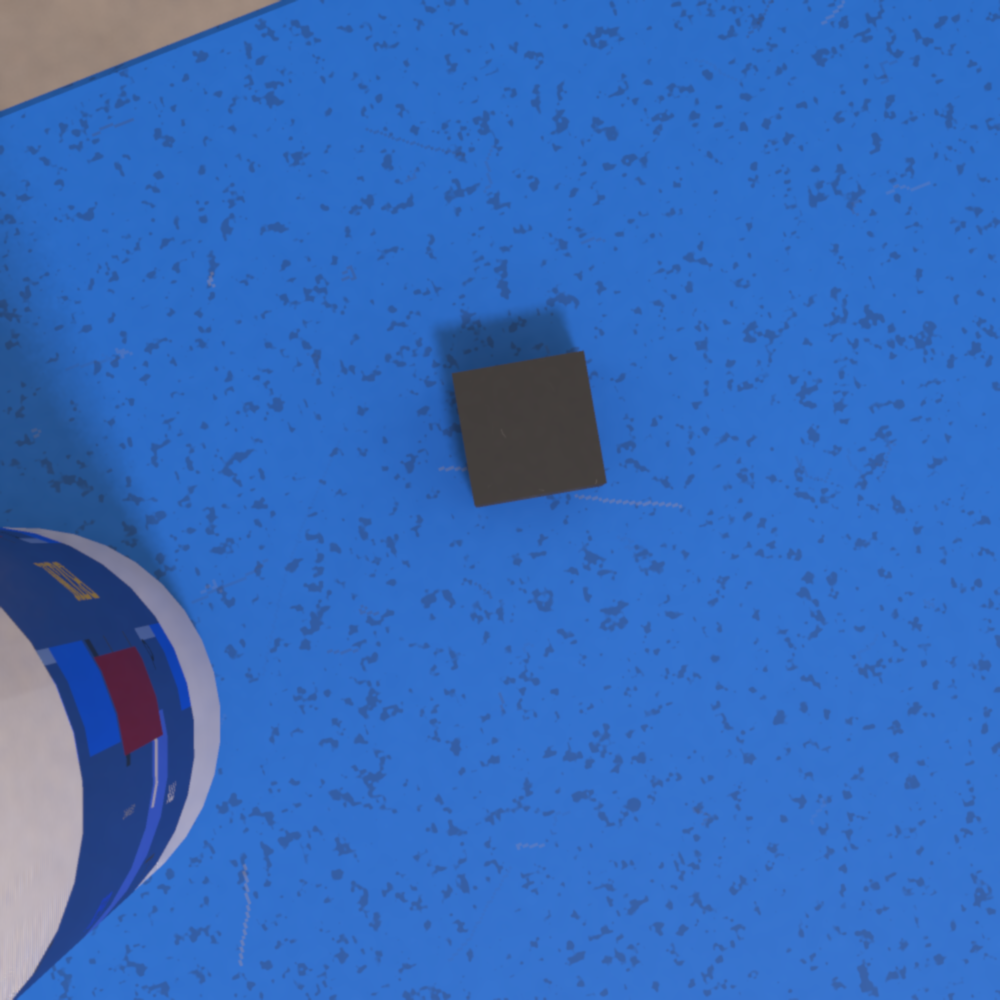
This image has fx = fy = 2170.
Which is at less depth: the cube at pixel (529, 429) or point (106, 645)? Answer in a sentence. Between point (106, 645) and the cube at pixel (529, 429), the nearer to the camera turns out to be point (106, 645).
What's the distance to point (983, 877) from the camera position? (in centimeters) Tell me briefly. The camera is separated from point (983, 877) by 48.4 centimetres.
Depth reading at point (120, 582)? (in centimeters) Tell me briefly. The range from the camera to point (120, 582) is 44.2 centimetres.
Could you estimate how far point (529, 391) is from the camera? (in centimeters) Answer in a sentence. From where the picture was taken, point (529, 391) is about 45.8 centimetres away.
